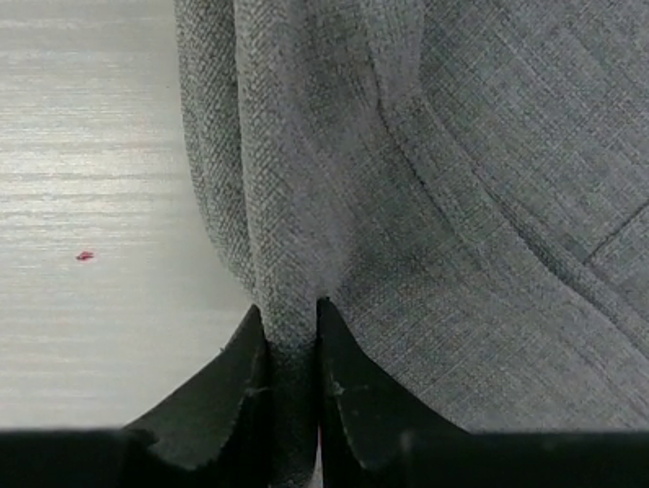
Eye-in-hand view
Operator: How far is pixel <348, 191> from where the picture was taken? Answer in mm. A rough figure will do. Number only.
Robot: 136
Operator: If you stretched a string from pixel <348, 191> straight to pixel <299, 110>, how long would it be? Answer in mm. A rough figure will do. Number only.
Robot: 22
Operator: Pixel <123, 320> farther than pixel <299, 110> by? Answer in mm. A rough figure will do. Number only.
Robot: 26
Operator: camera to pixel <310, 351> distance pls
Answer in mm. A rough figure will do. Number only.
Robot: 129
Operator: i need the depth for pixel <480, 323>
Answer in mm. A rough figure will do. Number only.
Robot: 154
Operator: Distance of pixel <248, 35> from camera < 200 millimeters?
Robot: Yes.
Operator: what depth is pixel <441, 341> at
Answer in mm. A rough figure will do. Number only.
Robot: 154
